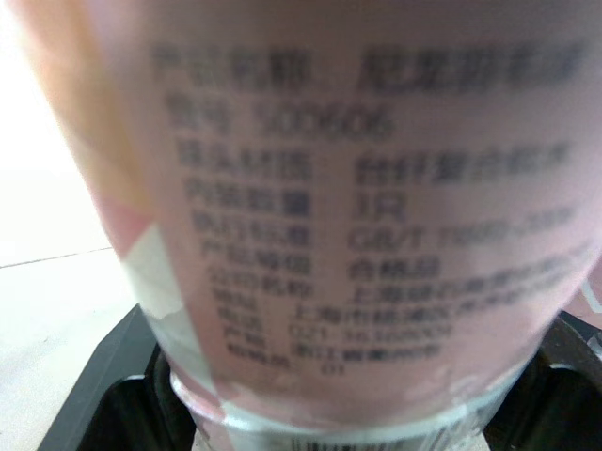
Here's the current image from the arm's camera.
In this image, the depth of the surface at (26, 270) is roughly 12.0 centimeters.
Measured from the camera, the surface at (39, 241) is 13.0 centimeters away.
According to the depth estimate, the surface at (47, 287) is 11.4 centimeters from the camera.
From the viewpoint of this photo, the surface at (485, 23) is 3.5 centimeters away.
